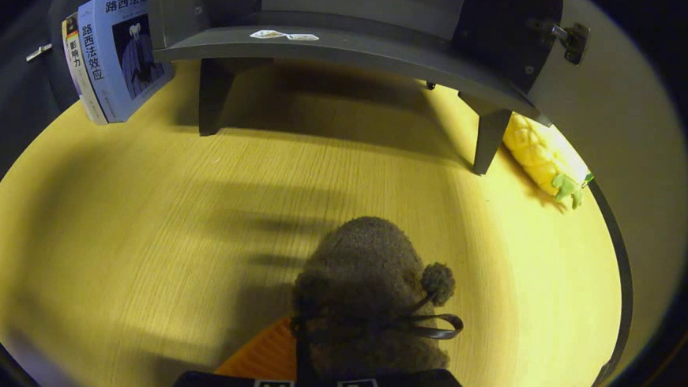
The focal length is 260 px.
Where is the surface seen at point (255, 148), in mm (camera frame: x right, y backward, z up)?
(-90, -253, 54)

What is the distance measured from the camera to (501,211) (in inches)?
10.27

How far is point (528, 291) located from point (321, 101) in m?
0.365

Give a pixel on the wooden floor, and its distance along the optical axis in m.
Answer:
[139,229], 0.165 m

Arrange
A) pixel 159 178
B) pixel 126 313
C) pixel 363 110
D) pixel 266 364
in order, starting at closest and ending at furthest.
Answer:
pixel 266 364, pixel 126 313, pixel 159 178, pixel 363 110

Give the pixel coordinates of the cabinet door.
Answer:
[620, 141]

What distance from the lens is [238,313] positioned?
14.4 cm

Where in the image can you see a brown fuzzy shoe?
[368,283]

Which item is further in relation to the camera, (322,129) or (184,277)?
(322,129)

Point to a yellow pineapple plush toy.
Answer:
(545, 159)

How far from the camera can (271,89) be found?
1.131ft

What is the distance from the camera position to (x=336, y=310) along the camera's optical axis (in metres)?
0.107

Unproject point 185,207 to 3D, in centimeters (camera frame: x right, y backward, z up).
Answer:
(-13.4, -19.0, -1.2)

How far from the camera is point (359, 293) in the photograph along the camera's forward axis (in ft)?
0.370

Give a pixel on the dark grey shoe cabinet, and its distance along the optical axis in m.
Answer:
(352, 48), 0.169 m

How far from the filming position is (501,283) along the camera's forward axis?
0.197 metres

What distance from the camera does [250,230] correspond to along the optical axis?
189 millimetres

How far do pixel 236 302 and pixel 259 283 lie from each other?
0.023 meters

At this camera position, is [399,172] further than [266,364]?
Yes

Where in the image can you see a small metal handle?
[39, 52]

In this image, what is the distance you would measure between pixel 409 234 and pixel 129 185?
27.2 cm

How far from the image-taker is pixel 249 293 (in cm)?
15.5

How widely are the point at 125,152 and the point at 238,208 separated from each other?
18.1 centimetres
